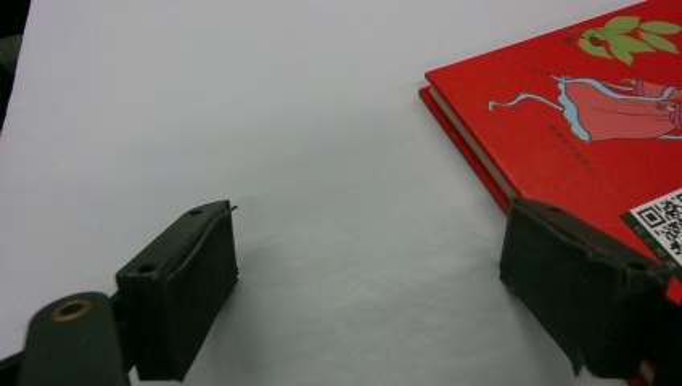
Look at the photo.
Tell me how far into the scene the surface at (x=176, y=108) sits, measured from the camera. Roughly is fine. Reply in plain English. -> From where the picture was taken, the surface at (x=176, y=108) is about 14 cm away.
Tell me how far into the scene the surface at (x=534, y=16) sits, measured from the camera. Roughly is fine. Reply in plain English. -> From where the picture was taken, the surface at (x=534, y=16) is about 16 cm away.
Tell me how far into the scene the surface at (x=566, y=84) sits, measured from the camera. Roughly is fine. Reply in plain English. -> From where the picture was taken, the surface at (x=566, y=84) is about 12 cm away.
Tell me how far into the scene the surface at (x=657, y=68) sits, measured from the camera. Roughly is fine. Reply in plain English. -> From where the picture was taken, the surface at (x=657, y=68) is about 12 cm away.
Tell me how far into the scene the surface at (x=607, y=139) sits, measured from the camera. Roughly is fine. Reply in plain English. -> From where the picture was taken, the surface at (x=607, y=139) is about 11 cm away.
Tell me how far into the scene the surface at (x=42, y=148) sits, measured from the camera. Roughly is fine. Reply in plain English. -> From where the picture was taken, the surface at (x=42, y=148) is about 13 cm away.
